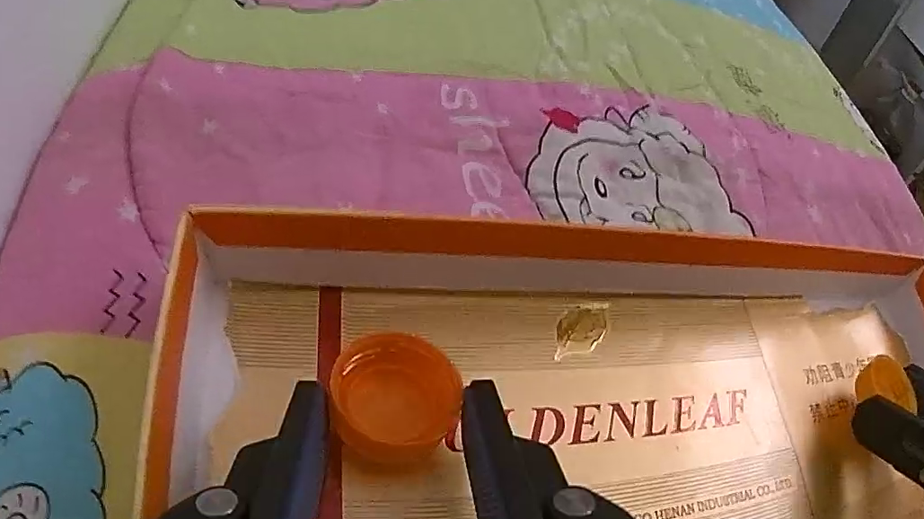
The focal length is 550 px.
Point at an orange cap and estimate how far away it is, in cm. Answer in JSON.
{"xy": [396, 395], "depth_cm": 12.8}
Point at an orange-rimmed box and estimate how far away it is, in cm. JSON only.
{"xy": [226, 249], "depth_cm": 13.8}
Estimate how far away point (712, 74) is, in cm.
27.0
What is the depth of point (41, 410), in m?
0.125
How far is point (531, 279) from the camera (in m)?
0.156
